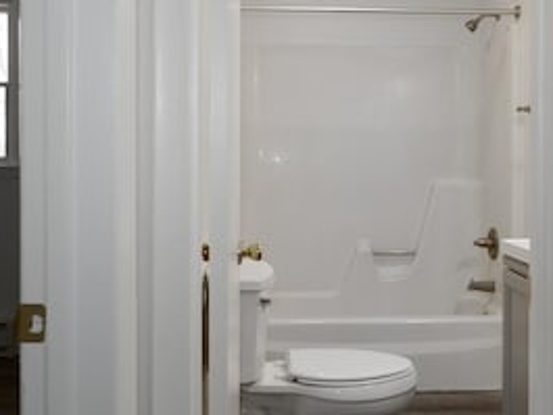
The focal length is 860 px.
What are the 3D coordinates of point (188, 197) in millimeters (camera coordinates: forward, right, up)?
(1489, -150, 18)

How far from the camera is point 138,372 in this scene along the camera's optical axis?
147cm

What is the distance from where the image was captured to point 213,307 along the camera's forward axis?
1627 millimetres

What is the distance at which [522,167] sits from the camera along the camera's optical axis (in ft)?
14.2

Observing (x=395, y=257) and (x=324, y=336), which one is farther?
(x=395, y=257)

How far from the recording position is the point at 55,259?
1290 millimetres

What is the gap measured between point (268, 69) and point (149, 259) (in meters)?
3.50

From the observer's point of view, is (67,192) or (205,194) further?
(205,194)

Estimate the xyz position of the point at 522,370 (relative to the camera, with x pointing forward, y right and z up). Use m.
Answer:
(2.42, 0.69, -0.46)

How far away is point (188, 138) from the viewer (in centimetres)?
149

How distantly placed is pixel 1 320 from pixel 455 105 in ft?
9.83

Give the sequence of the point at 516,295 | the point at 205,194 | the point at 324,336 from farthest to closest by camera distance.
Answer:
the point at 324,336 > the point at 516,295 > the point at 205,194

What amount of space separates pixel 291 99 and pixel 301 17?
463 mm

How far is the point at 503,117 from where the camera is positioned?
14.8ft

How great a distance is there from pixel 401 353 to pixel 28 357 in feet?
9.69

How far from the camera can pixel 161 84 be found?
1478 mm

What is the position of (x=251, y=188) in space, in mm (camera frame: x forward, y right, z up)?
(4898, -140, 108)

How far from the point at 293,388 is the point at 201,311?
1.29m

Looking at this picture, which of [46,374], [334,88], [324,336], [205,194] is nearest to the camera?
[46,374]

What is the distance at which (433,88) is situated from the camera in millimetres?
4840

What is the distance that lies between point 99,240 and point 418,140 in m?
3.75

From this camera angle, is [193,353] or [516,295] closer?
[193,353]

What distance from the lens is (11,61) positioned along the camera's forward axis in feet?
17.5
